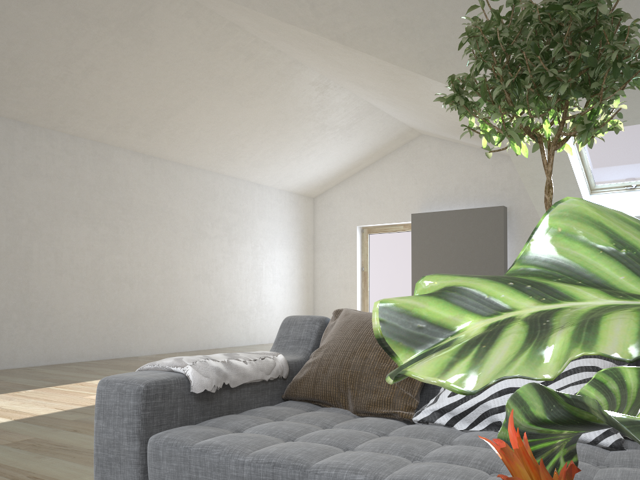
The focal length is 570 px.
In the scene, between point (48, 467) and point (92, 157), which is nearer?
point (48, 467)

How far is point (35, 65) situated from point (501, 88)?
18.0 ft

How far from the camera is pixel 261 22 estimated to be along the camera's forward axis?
586 cm

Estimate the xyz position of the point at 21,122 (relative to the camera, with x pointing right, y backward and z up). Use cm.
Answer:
(-335, -684, 131)

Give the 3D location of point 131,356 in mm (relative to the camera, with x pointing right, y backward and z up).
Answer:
(-2518, -7750, -1562)

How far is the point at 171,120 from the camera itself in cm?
765

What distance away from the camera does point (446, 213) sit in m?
9.49

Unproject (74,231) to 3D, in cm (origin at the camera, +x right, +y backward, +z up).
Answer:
(-298, -725, 9)

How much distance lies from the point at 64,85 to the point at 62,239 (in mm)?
1785

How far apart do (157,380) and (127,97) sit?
607 cm

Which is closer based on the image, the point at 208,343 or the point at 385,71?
the point at 385,71

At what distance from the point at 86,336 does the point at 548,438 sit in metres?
7.71

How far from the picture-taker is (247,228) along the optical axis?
32.2 ft

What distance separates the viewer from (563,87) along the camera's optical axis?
1.93 meters

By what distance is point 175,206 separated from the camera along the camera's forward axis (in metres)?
8.58

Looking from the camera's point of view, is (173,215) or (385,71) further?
(173,215)

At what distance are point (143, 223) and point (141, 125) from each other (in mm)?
1325

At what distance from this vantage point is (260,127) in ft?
27.7

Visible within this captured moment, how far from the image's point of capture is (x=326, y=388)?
70.4 inches

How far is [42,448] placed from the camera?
2934 mm

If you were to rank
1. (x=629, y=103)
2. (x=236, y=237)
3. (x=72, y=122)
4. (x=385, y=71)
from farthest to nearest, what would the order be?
(x=236, y=237) > (x=72, y=122) > (x=385, y=71) > (x=629, y=103)

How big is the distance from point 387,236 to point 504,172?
2.47 metres

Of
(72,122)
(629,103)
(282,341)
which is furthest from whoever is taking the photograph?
(72,122)
